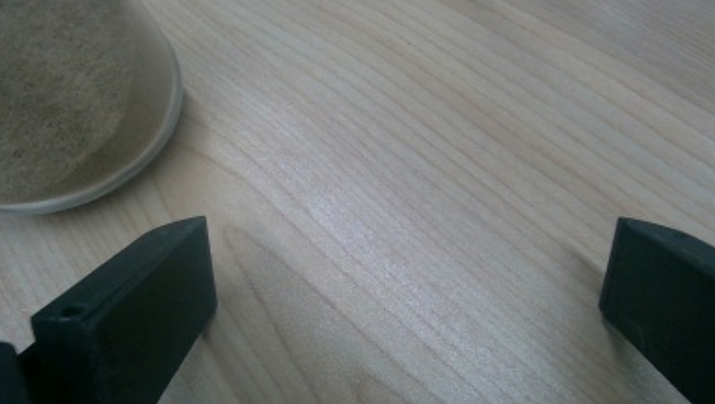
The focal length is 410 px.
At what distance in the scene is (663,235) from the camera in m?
0.08

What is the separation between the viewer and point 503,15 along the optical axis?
0.19m

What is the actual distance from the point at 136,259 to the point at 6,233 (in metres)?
0.11

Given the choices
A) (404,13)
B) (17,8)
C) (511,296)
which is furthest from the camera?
(404,13)

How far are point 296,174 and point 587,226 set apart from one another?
107mm

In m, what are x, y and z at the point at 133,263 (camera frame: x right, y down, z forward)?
(-0.039, 0.011, 0.072)

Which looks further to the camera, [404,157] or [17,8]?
[404,157]

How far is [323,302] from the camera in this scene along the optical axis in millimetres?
132

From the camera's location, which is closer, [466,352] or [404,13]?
[466,352]

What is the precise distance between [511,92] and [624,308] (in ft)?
0.35

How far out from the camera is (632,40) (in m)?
0.18

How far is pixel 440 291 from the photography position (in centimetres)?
13.2

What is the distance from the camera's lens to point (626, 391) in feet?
0.38

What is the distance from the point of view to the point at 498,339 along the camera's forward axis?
125 mm

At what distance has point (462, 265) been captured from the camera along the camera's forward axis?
0.447ft

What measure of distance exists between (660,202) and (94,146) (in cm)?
19.4

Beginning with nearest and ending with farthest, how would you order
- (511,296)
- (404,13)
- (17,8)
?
(17,8), (511,296), (404,13)

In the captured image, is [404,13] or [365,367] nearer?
[365,367]

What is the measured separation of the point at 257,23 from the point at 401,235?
124 mm

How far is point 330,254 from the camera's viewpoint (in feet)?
0.46

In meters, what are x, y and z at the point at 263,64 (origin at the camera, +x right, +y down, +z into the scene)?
(-0.041, -0.060, 0.179)

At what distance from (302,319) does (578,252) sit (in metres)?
0.10

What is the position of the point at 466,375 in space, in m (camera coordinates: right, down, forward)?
(0.033, 0.052, 0.121)
